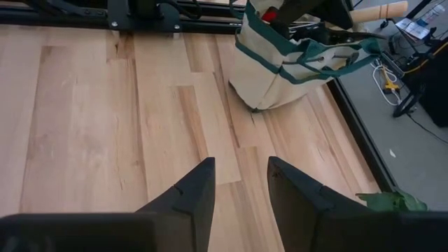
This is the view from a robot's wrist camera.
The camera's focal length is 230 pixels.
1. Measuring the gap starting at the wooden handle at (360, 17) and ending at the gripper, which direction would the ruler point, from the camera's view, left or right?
Left.
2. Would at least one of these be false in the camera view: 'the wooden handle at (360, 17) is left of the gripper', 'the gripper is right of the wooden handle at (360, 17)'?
Yes.
